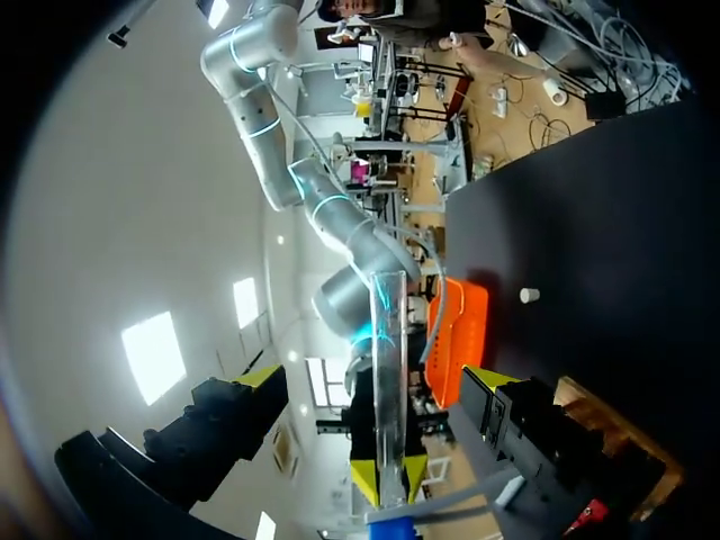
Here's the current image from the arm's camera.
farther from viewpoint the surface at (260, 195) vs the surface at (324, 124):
surface at (324, 124)
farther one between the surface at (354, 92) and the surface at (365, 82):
surface at (354, 92)
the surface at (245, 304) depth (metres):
2.94
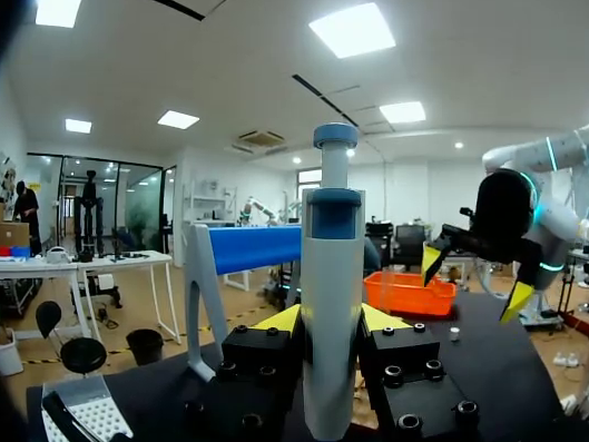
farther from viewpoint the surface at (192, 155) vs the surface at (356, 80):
surface at (192, 155)
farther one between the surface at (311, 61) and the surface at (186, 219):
surface at (186, 219)
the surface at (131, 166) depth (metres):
4.68
